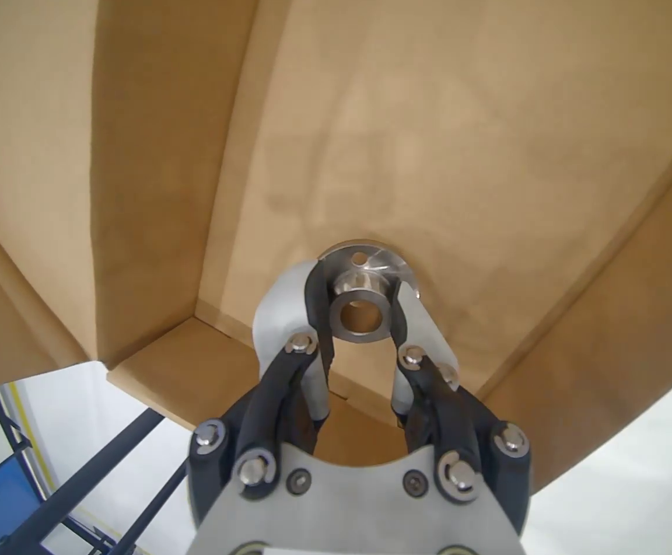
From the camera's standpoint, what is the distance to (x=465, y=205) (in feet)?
0.429

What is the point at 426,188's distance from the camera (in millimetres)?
132

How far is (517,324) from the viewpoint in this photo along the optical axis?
0.142 metres

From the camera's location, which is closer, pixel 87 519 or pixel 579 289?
pixel 579 289

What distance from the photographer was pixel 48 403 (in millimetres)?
1399

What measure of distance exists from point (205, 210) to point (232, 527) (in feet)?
0.488

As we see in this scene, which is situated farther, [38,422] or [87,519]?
[87,519]

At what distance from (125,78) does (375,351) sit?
16.6 cm

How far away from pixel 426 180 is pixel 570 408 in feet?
0.381

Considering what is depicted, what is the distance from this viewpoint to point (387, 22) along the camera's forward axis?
0.114 m

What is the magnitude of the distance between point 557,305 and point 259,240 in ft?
0.529

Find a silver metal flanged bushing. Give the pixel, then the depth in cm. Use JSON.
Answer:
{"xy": [356, 306], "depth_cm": 13.5}

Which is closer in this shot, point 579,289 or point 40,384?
point 579,289

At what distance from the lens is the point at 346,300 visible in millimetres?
127

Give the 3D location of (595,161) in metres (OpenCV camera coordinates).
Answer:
(0.109, -0.049, 0.111)

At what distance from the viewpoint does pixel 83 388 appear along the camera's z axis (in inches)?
48.50

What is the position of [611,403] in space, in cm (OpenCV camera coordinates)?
(10.1, 4.6, 9.2)

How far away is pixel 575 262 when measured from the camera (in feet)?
0.411
